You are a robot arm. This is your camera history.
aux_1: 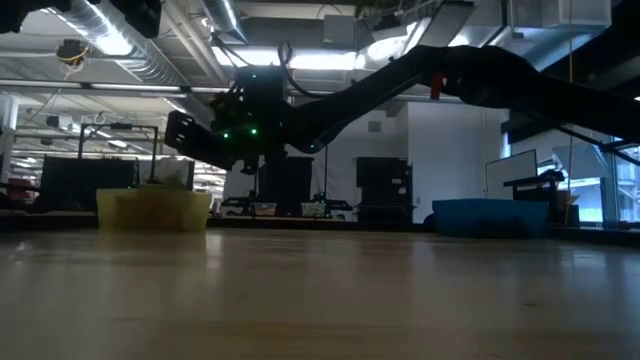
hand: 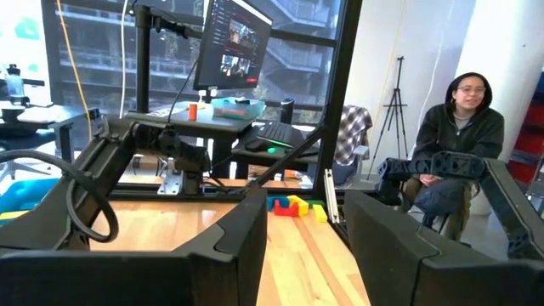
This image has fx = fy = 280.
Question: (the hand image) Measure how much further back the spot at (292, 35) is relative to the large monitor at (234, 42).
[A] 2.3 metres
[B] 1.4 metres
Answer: A

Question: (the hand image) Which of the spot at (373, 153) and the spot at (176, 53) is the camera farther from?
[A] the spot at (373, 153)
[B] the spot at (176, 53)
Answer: A

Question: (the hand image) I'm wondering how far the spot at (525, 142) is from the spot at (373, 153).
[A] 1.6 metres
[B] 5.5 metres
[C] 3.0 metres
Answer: A

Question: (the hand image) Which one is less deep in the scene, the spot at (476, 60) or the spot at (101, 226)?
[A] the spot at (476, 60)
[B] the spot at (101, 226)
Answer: B

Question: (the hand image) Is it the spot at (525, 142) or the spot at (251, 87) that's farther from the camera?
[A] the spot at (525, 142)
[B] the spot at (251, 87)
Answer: A

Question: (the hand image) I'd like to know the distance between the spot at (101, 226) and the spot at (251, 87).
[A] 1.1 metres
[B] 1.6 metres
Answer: A

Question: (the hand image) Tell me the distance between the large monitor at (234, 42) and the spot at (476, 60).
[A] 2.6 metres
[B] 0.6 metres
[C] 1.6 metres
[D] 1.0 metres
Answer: A

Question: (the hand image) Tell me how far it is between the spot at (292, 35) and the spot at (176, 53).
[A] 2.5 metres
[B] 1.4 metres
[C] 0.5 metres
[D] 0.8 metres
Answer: B

